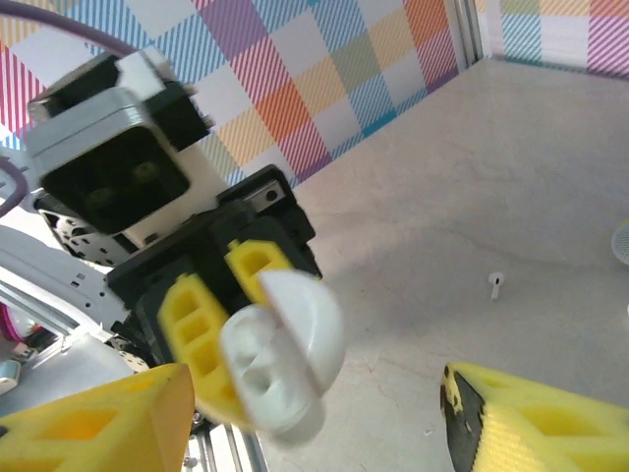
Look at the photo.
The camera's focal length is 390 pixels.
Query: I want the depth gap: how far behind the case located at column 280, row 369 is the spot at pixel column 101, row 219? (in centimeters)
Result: 2.1
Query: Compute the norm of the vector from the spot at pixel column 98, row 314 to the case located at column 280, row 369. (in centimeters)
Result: 38.4
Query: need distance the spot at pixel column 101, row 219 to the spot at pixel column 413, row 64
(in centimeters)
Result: 81.5
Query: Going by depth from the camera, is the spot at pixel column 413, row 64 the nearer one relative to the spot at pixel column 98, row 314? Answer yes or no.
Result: no
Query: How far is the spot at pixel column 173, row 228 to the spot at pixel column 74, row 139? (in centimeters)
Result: 6.9
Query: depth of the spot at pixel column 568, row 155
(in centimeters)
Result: 51.9
